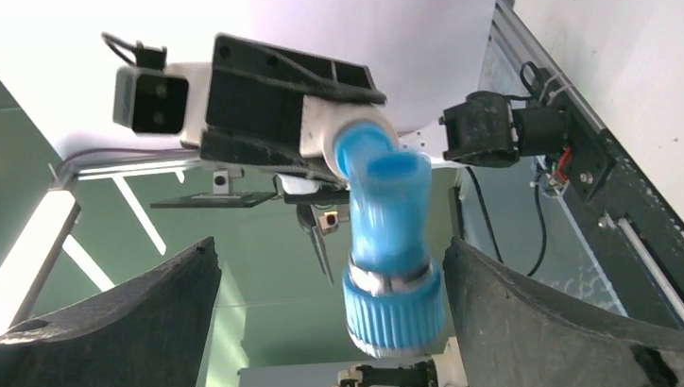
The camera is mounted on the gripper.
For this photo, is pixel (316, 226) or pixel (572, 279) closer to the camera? pixel (572, 279)
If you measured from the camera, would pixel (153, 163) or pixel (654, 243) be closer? pixel (654, 243)
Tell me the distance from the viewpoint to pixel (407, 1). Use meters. 0.703 metres
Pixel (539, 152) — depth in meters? 0.511 metres
